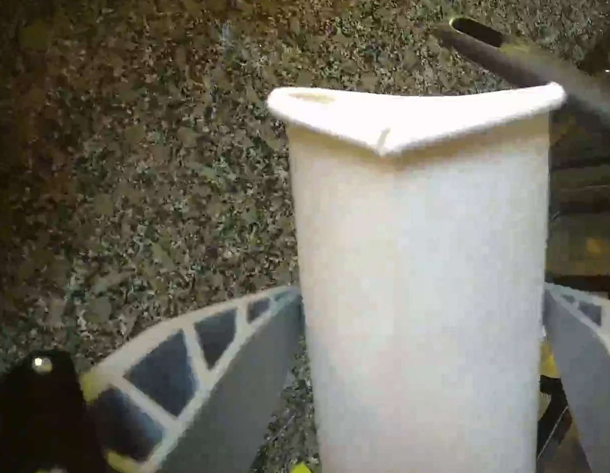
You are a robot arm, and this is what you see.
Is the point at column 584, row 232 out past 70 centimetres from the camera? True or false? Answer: false
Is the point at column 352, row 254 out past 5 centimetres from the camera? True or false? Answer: true
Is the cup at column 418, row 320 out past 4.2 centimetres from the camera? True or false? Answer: true
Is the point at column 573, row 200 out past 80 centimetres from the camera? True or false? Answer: false
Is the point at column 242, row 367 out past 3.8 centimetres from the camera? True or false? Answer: true
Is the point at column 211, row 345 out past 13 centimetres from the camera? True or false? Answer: false
